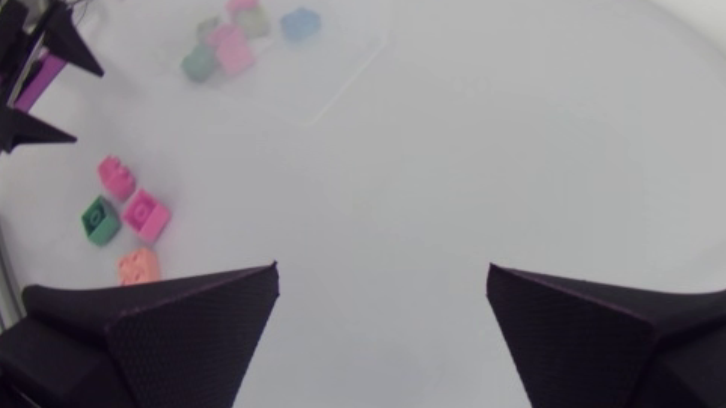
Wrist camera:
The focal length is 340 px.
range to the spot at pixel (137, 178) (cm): 27.6
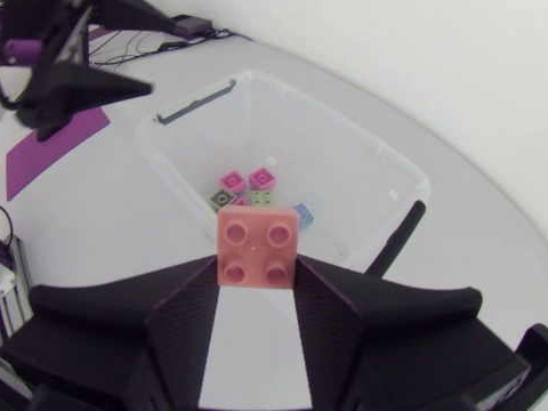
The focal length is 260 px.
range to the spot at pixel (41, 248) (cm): 33.4
